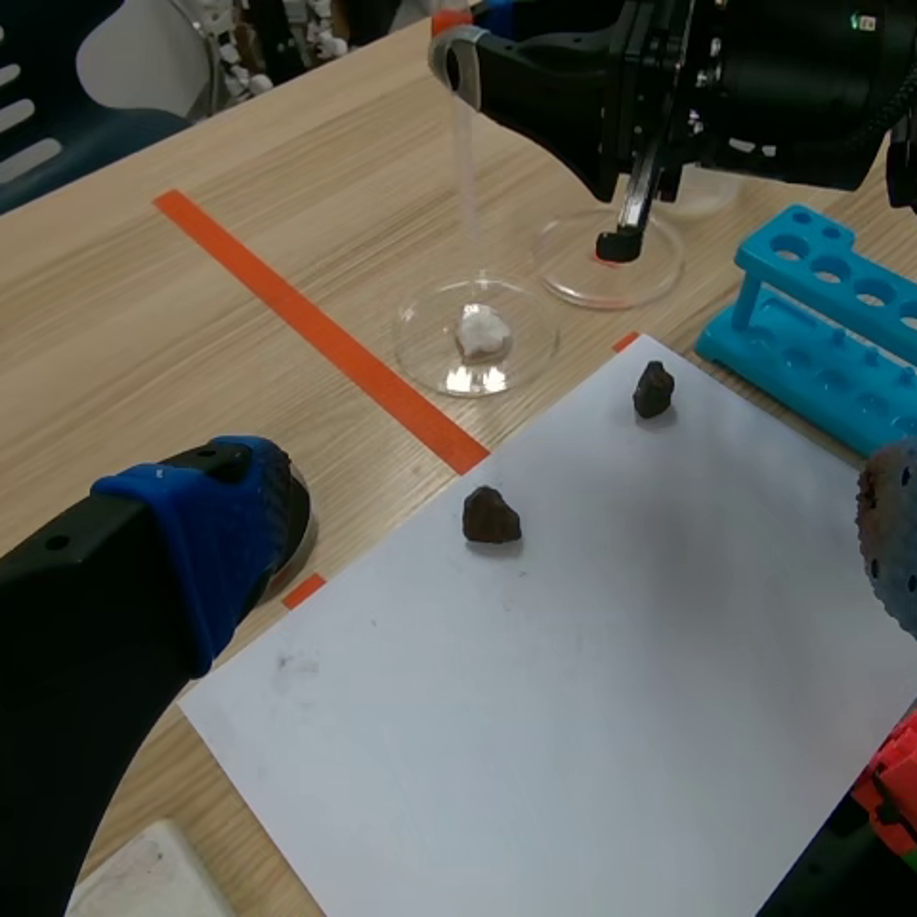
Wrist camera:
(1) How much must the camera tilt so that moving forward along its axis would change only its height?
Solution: 36 degrees
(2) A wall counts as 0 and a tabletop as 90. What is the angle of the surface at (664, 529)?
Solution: 90 degrees
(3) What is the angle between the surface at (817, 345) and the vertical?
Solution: 88 degrees
